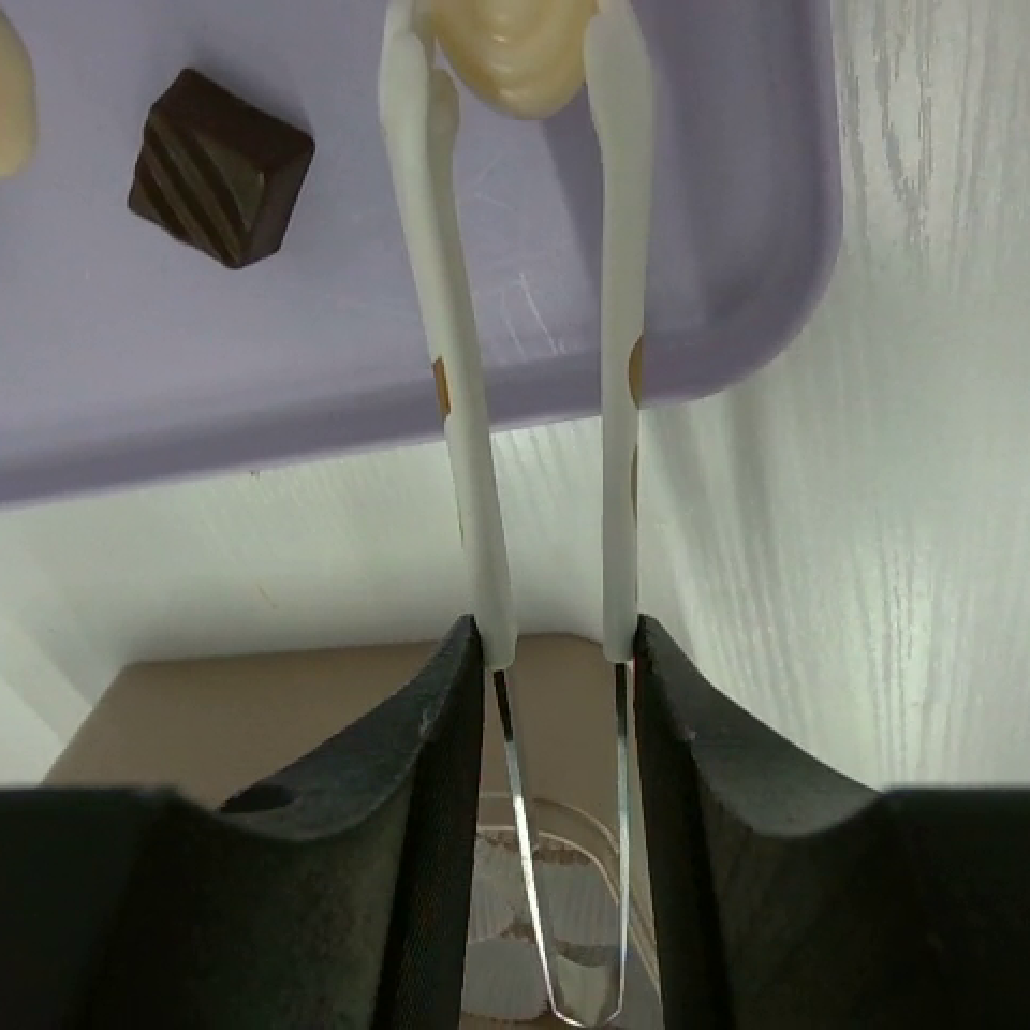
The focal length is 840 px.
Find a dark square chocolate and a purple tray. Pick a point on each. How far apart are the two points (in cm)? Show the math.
Dark square chocolate: pixel (222, 166), depth ≈ 14.8 cm
Purple tray: pixel (97, 355), depth ≈ 19.7 cm
Offset across the image ≈ 5.5 cm
Depth offset = 19.7 - 14.8 = 4.9 cm
Total distance = sqrt(offset across the image^2 + depth offset^2) = sqrt(5.5^2 + 4.9^2) = 7.4 cm
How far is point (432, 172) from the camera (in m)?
0.12
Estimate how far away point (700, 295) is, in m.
0.17
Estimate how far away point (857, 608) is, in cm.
21.8
